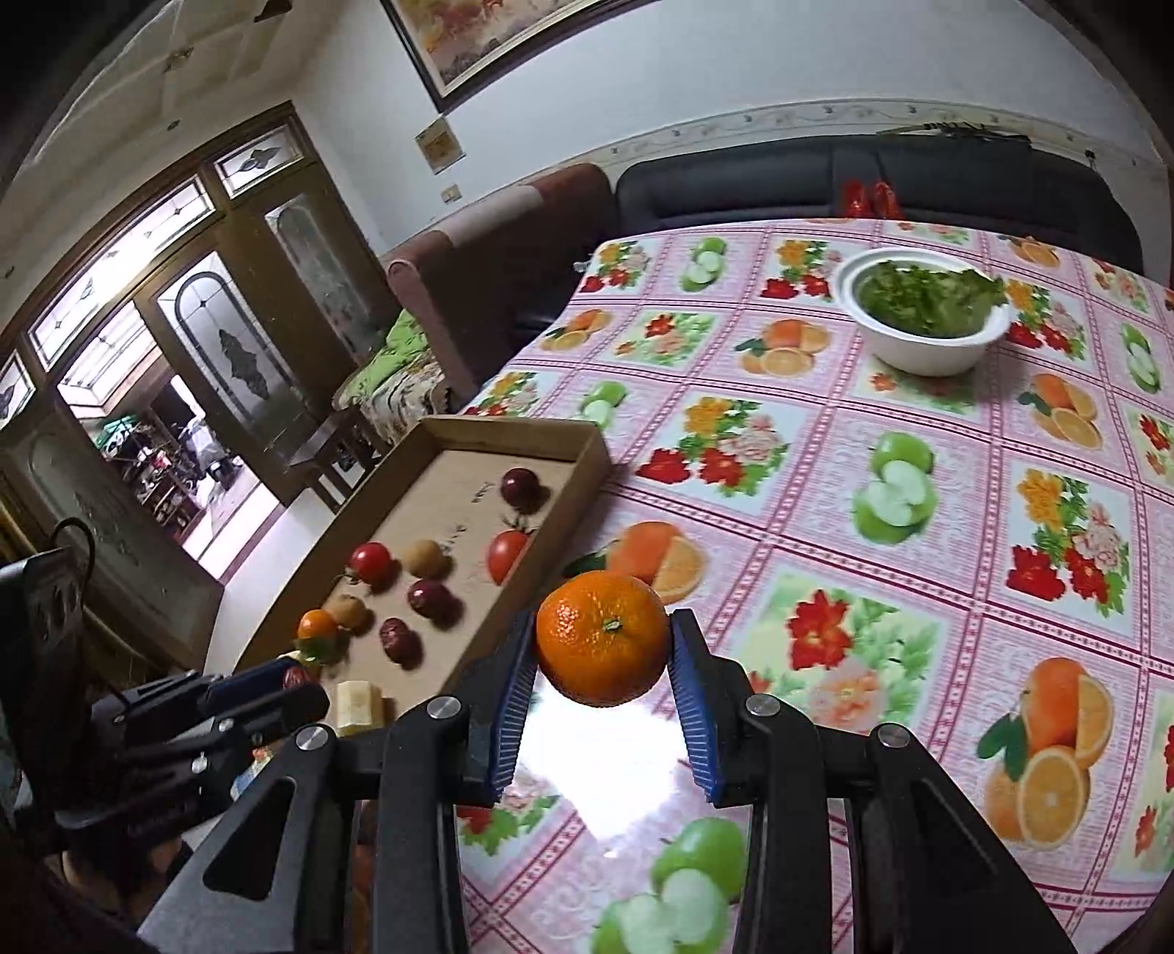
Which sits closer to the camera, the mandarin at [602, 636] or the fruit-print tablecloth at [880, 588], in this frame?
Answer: The mandarin.
